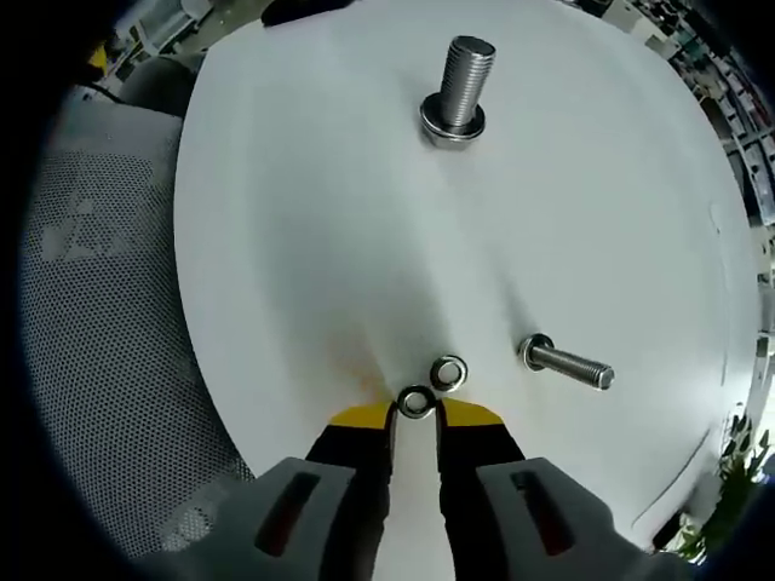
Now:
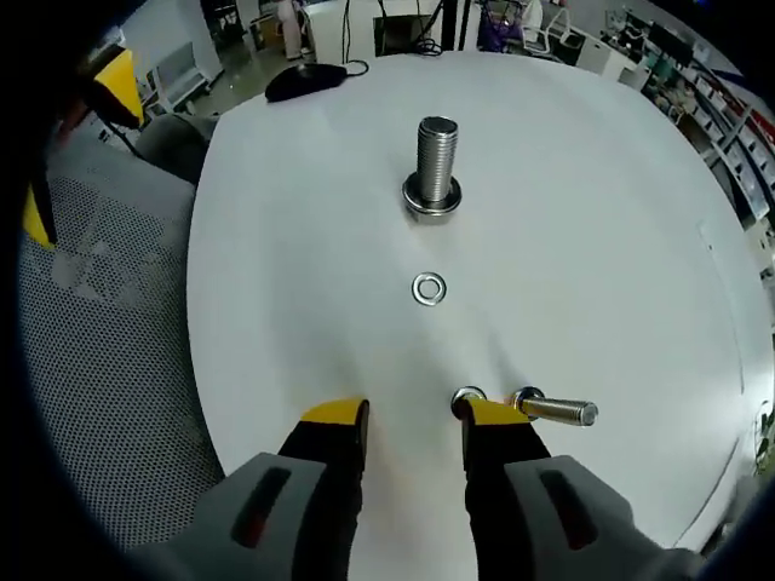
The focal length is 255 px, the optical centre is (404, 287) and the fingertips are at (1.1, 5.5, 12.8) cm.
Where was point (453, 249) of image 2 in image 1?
[471, 180]
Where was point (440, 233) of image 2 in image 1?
[459, 160]
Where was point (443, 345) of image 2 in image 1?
[455, 286]
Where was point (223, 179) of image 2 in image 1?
[215, 108]
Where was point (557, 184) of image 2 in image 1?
[581, 128]
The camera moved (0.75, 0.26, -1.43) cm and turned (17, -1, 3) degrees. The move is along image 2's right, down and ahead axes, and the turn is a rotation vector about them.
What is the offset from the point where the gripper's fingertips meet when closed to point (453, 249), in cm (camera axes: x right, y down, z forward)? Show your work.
Match in image 1: (471, 180)
Lens distortion: too large to triangulate
Depth by eye: about 15.5 cm
Right of the camera = (x - centre x) * depth / focal length = (453 - 404) * 15.5 / 255 = 3.0 cm
Down from the camera = (y - centre y) * depth / focal length = (249 - 287) * 15.5 / 255 = -2.3 cm
From the fingertips = (right, down, depth) - fingertips = (3.0, -2.3, 15.5) - (1.1, 5.5, 12.8) = (1.9, -7.8, 2.7) cm
Between the fingers? no
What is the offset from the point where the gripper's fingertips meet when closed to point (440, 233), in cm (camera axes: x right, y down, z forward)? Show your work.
Match in image 1: (459, 160)
Lens distortion: too large to triangulate
Depth by eye: about 16.0 cm
Right of the camera = (x - centre x) * depth / focal length = (440 - 404) * 16.0 / 255 = 2.3 cm
Down from the camera = (y - centre y) * depth / focal length = (233 - 287) * 16.0 / 255 = -3.4 cm
From the fingertips = (right, down, depth) - fingertips = (2.3, -3.4, 16.0) - (1.1, 5.5, 12.8) = (1.2, -8.9, 3.2) cm
Between the fingers? no
